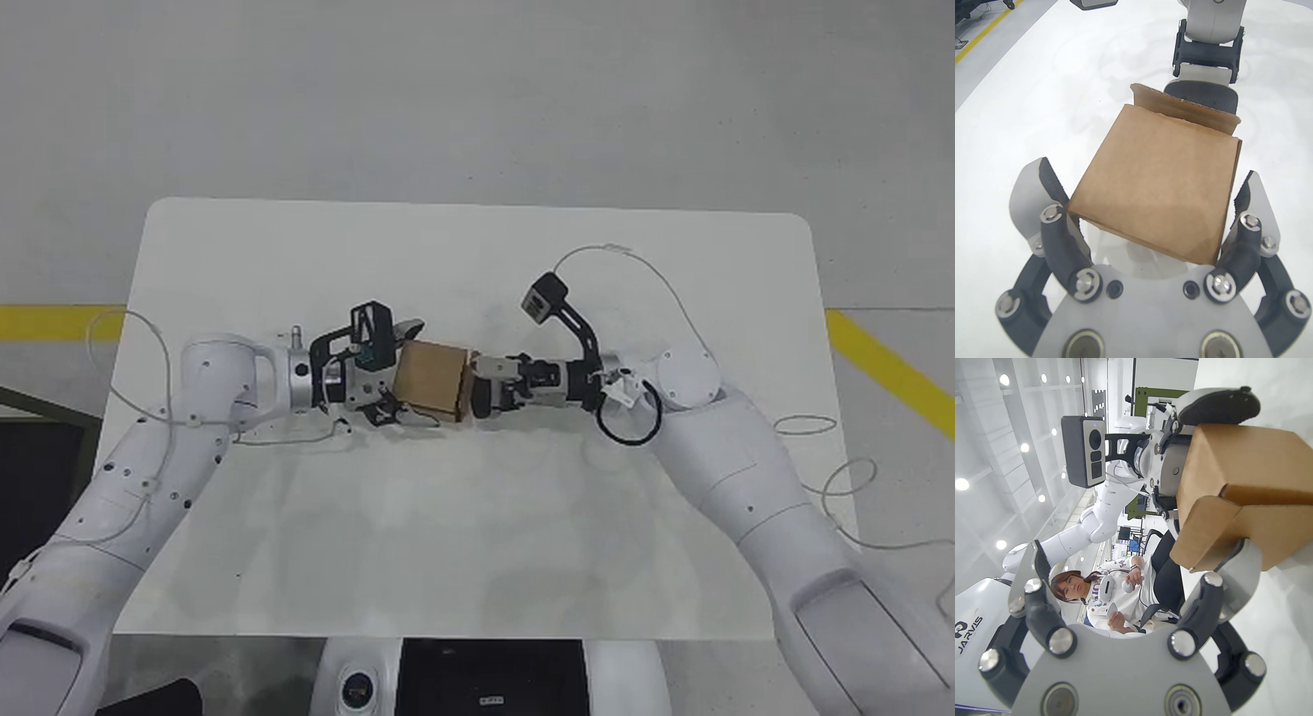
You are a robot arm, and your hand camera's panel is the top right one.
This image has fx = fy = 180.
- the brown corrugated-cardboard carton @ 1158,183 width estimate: 8.0 cm.
